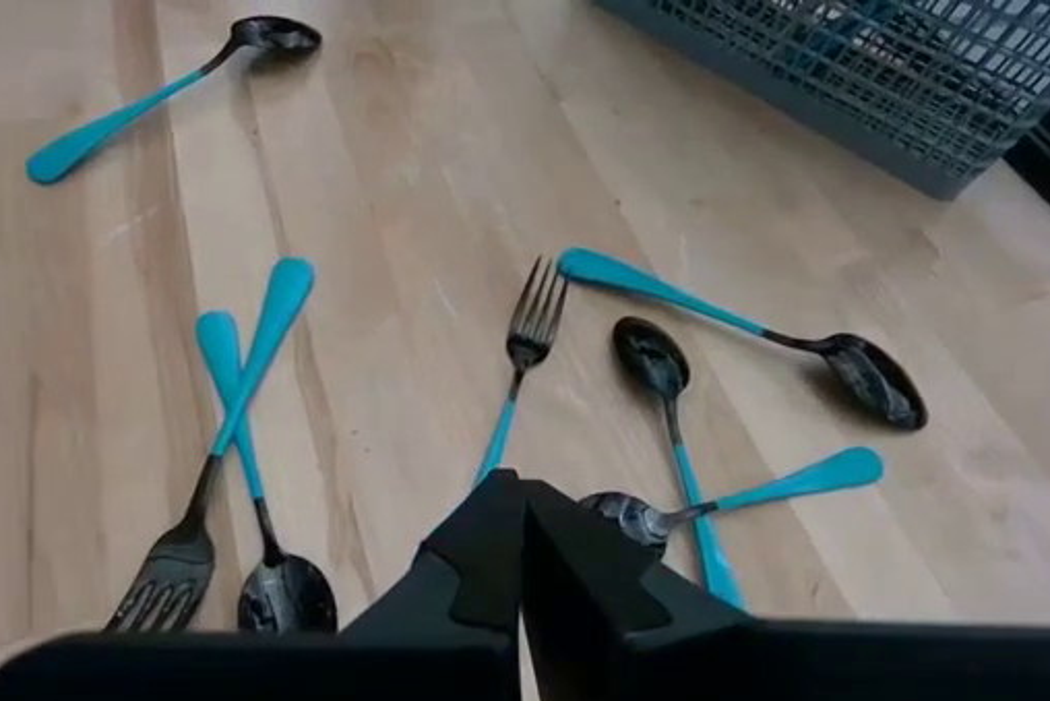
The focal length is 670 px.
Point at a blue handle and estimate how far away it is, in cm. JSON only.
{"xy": [218, 331], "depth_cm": 30.5}
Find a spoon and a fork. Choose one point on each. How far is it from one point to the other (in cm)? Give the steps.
Spoon: at (879, 385), depth ≈ 32.6 cm
Fork: at (534, 319), depth ≈ 33.2 cm
Gap across the image ≈ 17.2 cm
Depth gap = 33.2 − 32.6 = 0.6 cm
Straight-line distance = √(gap across the image² + depth gap²) = √(17.2² + 0.6²) = 17.2 cm
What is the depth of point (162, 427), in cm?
27.9
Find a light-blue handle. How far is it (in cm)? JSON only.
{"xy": [56, 158], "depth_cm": 34.5}
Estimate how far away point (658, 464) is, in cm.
30.1
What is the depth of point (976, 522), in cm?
30.6
